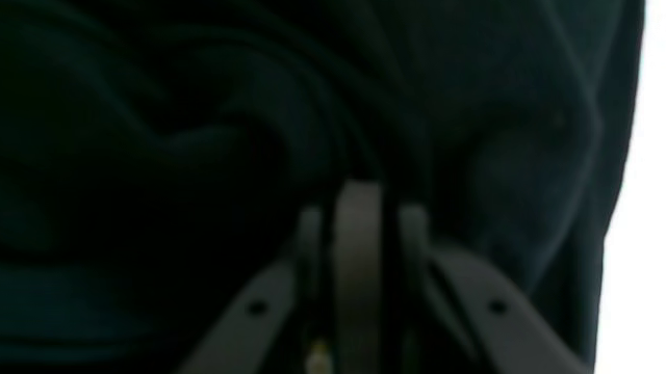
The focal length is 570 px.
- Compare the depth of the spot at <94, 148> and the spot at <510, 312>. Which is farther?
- The spot at <94, 148>
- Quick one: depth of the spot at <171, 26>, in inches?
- 4.8 inches
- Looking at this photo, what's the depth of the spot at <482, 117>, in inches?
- 4.6 inches
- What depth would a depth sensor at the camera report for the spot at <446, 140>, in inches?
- 4.6 inches
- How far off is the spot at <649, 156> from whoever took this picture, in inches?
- 5.1 inches
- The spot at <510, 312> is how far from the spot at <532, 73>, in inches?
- 2.2 inches
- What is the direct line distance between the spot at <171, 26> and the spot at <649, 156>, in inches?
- 4.3 inches
